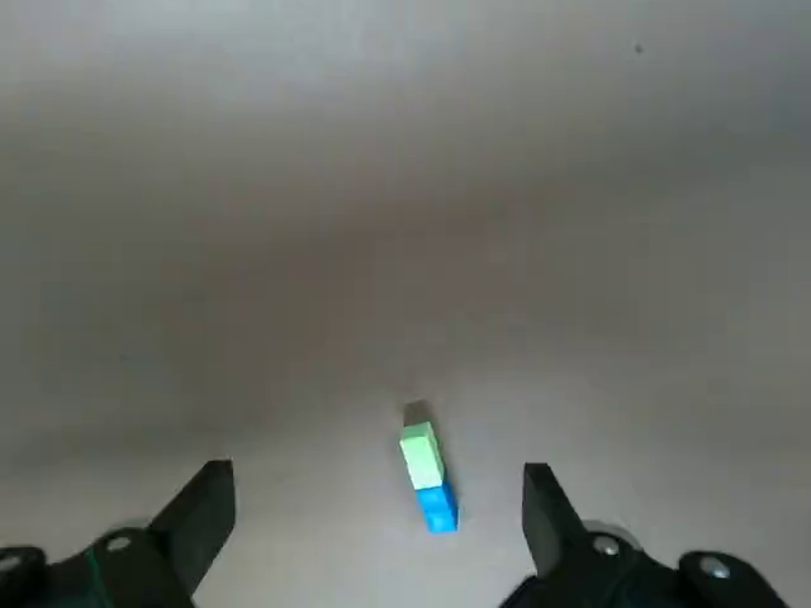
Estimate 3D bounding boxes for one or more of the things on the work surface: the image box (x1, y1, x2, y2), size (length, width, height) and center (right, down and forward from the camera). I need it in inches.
1. light green block: [400, 422, 445, 490], [1.6, 0.9, 0.8], [0.5, 4.1, 13.4] in
2. blue block: [417, 479, 457, 533], [1.5, 0.9, 0.8], [1.0, 5.6, 13.7] in

